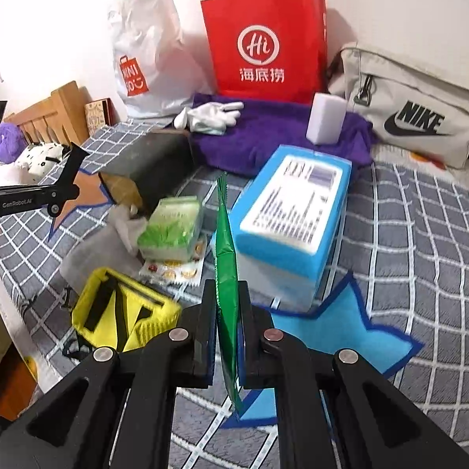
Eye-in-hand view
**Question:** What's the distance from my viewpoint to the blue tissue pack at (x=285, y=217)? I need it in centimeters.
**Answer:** 19.2 centimeters

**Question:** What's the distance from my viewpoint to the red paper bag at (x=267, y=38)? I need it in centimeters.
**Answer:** 34.8 centimeters

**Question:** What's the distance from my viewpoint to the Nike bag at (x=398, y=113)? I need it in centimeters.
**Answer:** 30.6 centimeters

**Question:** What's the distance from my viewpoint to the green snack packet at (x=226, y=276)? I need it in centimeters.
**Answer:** 10.4 centimeters

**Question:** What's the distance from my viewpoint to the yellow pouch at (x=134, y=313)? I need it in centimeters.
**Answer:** 19.3 centimeters

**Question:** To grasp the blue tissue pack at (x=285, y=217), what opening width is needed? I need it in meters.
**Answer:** 0.088 meters

